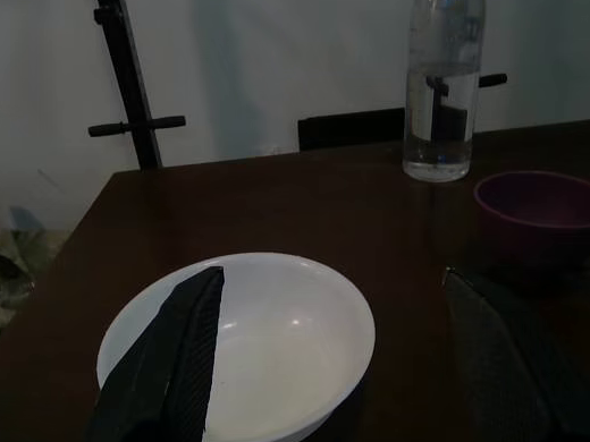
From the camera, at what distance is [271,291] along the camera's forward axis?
12.83 inches

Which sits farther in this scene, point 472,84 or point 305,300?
point 472,84

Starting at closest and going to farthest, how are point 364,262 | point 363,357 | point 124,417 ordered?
point 124,417
point 363,357
point 364,262

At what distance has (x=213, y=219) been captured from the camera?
0.49m

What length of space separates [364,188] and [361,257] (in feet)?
0.48

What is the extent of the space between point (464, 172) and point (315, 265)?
10.98 inches

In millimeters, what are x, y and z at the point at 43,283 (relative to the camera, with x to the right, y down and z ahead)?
(-228, 57, 413)

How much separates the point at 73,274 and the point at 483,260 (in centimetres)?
36.1

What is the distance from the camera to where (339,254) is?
1.330ft

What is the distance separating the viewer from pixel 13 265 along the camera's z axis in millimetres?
893

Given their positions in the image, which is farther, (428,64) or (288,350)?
(428,64)

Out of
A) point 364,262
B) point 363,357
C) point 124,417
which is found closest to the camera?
point 124,417

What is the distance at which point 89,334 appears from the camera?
0.34m

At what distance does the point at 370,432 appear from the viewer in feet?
0.81

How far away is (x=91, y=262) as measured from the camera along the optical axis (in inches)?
17.26

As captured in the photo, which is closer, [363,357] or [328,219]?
[363,357]

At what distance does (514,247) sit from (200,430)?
12.15 inches

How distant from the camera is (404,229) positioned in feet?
1.43

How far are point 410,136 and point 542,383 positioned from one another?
465 mm

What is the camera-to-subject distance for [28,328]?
0.36m

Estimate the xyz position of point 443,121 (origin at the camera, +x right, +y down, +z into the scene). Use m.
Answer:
(0.152, -0.102, 0.481)

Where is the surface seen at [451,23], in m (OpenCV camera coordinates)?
(0.146, -0.186, 0.438)

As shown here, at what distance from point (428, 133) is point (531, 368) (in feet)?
1.46
